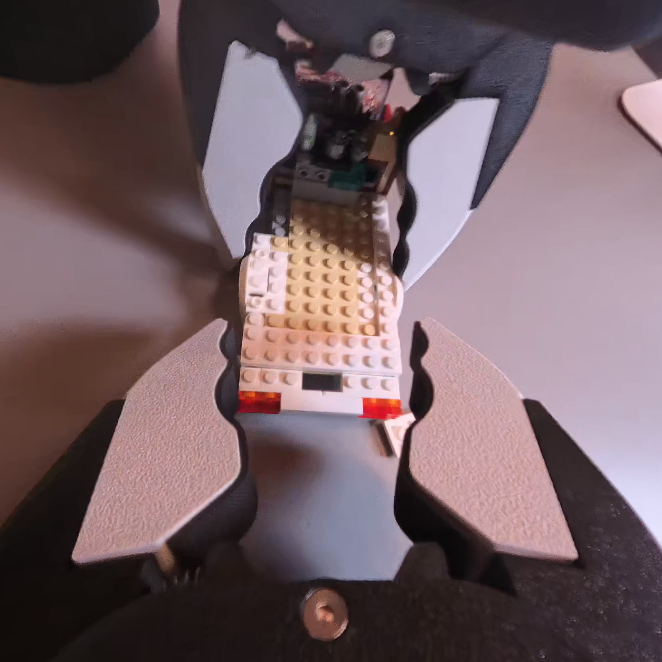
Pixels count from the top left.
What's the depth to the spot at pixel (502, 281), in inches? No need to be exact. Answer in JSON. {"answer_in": 9}
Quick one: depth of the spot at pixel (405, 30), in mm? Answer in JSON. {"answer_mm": 106}
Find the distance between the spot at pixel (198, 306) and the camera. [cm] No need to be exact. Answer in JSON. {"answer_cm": 17}
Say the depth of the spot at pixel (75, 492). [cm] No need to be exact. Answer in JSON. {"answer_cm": 7}
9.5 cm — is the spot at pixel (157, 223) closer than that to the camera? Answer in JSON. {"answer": false}
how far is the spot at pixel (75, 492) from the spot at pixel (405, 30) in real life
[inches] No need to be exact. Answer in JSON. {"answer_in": 5}
